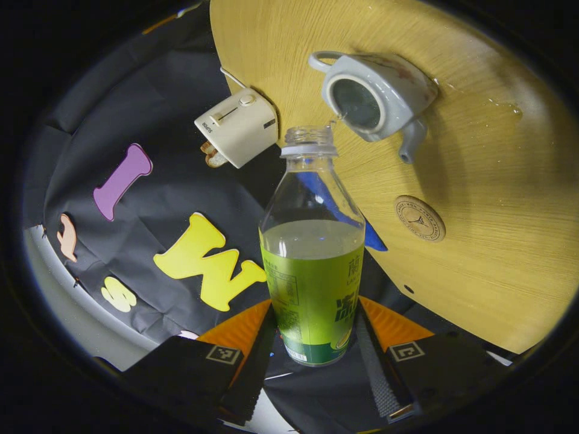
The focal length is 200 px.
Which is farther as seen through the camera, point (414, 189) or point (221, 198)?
point (221, 198)

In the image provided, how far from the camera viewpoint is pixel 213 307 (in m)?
0.603

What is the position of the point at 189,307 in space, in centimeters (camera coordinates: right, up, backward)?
(-40.3, -39.3, -59.4)

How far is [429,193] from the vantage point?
220 millimetres

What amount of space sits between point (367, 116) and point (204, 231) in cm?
54.7

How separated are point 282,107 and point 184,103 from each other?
37.9 cm

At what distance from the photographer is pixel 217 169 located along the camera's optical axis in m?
0.522

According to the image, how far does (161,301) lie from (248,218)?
0.560 metres

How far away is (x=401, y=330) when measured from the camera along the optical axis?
0.239ft

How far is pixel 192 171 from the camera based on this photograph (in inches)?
20.13

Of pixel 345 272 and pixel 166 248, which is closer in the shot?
pixel 345 272

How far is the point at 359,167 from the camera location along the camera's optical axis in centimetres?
33.8

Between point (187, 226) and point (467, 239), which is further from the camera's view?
point (187, 226)

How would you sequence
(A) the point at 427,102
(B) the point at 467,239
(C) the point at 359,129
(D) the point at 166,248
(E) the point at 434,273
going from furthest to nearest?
(D) the point at 166,248 > (E) the point at 434,273 > (B) the point at 467,239 > (C) the point at 359,129 > (A) the point at 427,102

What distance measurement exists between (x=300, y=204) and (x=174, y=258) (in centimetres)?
62.0

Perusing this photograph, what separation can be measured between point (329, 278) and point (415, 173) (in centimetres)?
23.2

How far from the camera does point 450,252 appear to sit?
263 mm

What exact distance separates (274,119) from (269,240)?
1.150 ft

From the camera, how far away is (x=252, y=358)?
64mm

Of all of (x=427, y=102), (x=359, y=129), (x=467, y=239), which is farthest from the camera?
(x=467, y=239)

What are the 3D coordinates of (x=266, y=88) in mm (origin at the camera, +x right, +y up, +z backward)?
(-60, 319, -328)

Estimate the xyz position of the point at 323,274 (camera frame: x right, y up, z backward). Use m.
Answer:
(0.015, -0.029, -0.080)

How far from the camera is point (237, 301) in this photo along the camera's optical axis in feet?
2.005
